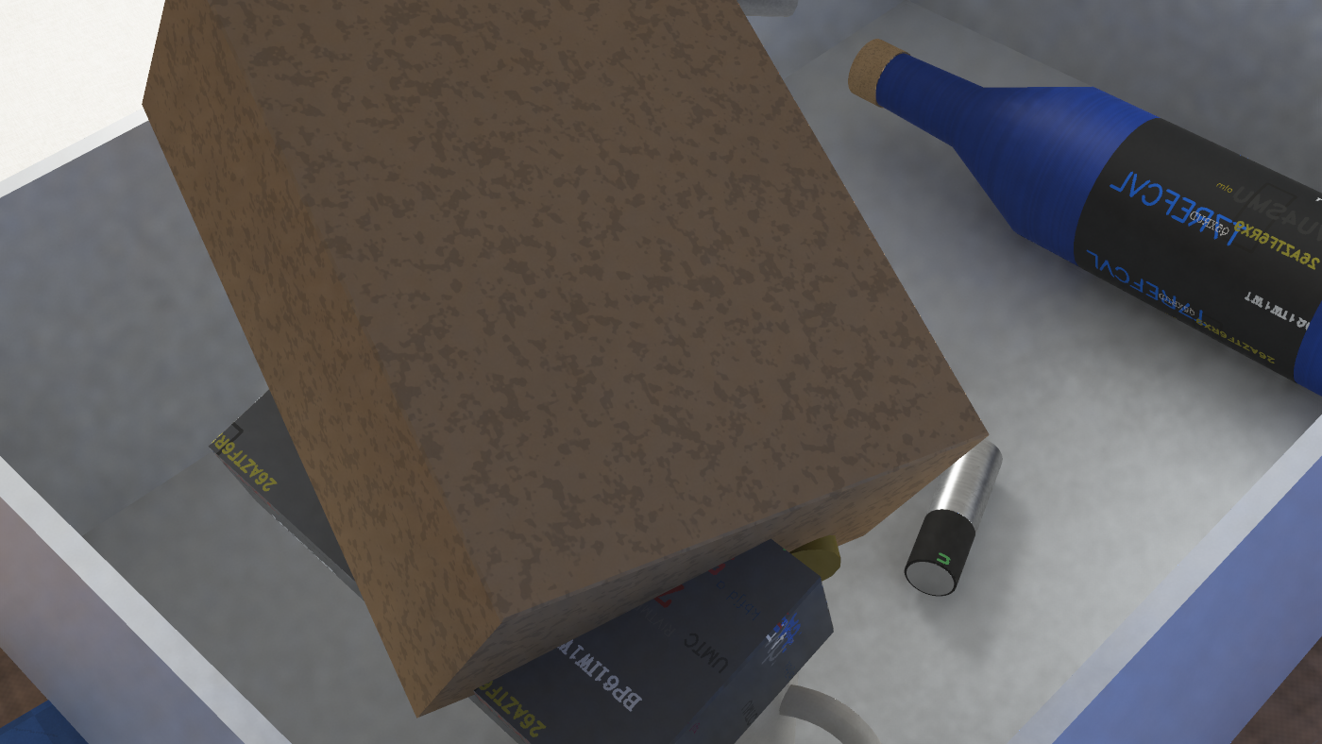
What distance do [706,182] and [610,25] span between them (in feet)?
0.192

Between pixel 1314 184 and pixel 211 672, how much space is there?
0.609 metres

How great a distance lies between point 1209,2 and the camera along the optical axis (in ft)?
2.674

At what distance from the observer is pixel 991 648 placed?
2.106ft

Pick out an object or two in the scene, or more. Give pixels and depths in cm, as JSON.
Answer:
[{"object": "battery", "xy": [953, 521], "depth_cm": 66.0}]

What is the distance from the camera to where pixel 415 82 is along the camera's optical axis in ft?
1.532

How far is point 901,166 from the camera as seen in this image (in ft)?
2.794

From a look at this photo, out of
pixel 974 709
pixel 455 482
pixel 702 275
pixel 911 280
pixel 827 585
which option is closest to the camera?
pixel 455 482

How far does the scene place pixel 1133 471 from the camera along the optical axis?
703 millimetres

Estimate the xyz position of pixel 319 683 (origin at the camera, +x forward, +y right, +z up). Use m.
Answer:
(0.639, -0.130, -0.118)

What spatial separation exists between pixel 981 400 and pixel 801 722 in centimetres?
18.5

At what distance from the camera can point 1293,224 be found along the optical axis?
698 mm

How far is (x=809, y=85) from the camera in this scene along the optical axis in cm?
90.3

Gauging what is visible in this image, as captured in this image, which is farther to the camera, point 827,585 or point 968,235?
point 968,235

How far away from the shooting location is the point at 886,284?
0.500 meters

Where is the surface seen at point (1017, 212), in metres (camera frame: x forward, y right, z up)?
(0.772, 0.163, 0.073)

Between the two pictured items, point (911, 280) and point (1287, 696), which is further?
point (911, 280)

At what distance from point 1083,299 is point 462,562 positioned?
44.8 cm
